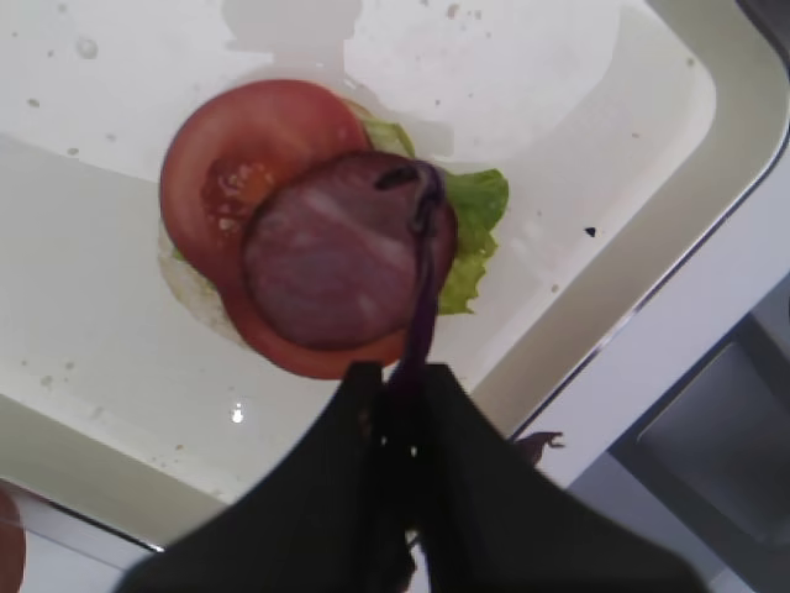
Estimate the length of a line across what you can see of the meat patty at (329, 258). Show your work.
True span: about 5.4 cm
Opposite edges: (327, 350), (332, 161)
Span in the image = sqrt((332 - 327)^2 + (350 - 161)^2) = 189 px
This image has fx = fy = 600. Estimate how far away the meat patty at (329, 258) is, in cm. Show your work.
Distance = focal length * true span / span in the image = 600 * 5.4 / 189 = 17.1 cm
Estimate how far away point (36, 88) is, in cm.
17.5
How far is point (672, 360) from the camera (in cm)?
24.6
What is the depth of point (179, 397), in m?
0.218
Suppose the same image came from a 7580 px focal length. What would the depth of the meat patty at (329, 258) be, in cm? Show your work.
Distance = focal length * true span / span in the image = 7580 * 5.4 / 189 = 216.6 cm
